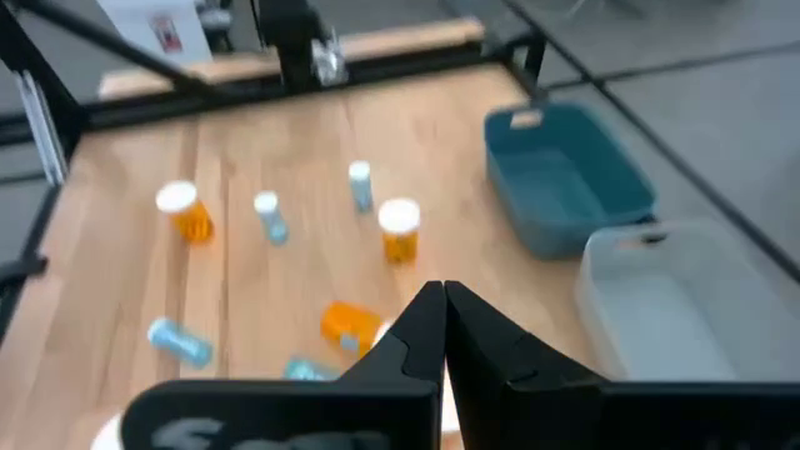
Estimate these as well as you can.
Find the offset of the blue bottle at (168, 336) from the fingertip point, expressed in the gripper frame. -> 24.2 centimetres left, 18.5 centimetres down and 23.8 centimetres forward
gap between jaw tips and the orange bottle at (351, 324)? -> ~29.1 centimetres
